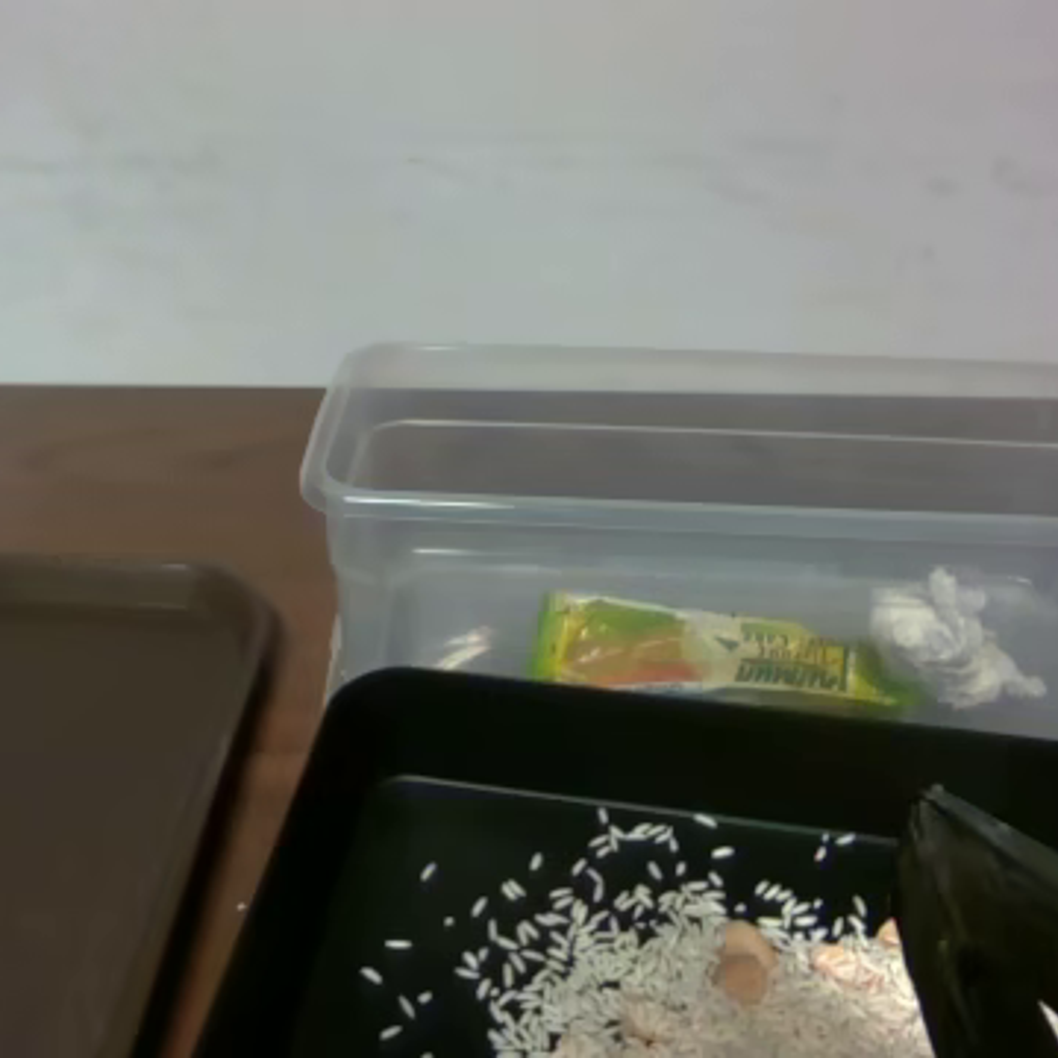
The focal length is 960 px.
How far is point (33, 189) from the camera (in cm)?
56.6
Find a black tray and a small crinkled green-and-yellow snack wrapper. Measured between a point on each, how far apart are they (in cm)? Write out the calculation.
Black tray: pixel (468, 765), depth ≈ 32.2 cm
Small crinkled green-and-yellow snack wrapper: pixel (618, 645), depth ≈ 32.2 cm
Gap in the image plane ≈ 6.5 cm
Depth gap = 32.2 - 32.2 = 0.0 cm
Distance = √(gap in the image plane² + depth gap²) = √(6.5² + 0.0²) = 6.5 cm
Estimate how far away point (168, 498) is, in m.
0.497
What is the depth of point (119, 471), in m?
0.523
